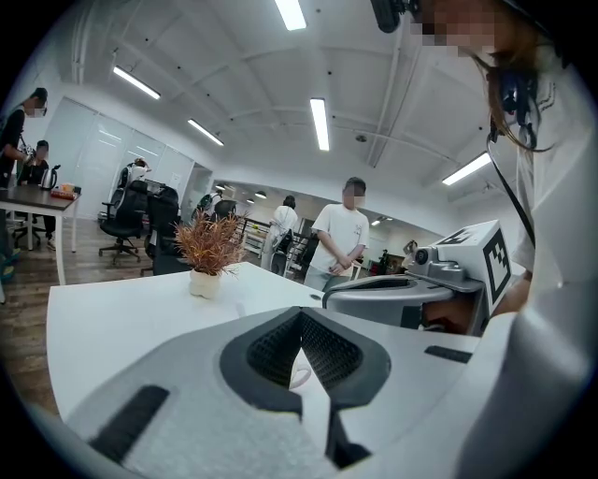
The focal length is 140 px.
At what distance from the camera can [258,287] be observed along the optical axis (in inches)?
23.07

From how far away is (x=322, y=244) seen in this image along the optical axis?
1206mm

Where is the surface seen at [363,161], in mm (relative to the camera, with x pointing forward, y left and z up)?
(3368, -1765, 2099)

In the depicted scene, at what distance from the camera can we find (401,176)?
122.52 inches

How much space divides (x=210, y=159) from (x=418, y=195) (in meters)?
6.652

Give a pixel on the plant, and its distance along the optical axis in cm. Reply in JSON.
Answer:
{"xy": [206, 248], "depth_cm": 31.6}

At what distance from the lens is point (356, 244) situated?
1.191 meters

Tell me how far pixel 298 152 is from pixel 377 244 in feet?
14.221

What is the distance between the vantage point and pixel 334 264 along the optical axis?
1140mm

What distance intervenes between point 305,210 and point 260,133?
2.973m

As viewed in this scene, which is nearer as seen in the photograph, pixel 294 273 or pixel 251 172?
pixel 294 273

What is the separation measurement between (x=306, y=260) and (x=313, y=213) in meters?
2.083

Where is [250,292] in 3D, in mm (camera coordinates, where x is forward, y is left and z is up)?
(520, 190, -213)

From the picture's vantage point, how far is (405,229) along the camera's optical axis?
14.385 feet

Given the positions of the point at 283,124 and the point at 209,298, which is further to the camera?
the point at 283,124

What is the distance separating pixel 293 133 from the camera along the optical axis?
3427 mm

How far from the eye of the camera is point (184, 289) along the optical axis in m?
0.359

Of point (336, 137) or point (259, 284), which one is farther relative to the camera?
point (336, 137)
